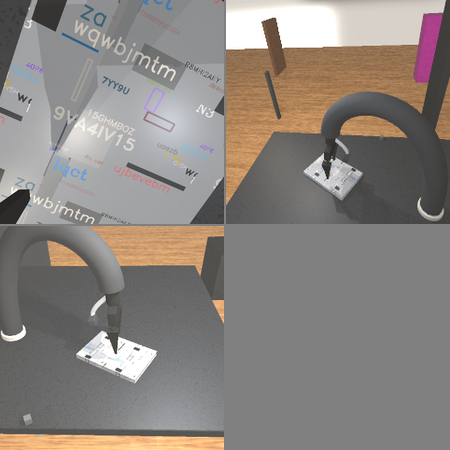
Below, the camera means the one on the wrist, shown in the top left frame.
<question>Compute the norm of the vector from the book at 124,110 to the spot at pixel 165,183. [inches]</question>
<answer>2.4 inches</answer>
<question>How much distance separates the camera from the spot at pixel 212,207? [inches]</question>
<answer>6.4 inches</answer>
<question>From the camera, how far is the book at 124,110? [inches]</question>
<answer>4.9 inches</answer>
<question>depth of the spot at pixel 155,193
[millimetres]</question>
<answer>141 millimetres</answer>
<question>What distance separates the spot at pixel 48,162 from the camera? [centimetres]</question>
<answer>13.7 centimetres</answer>
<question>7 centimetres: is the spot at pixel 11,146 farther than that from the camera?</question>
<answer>yes</answer>
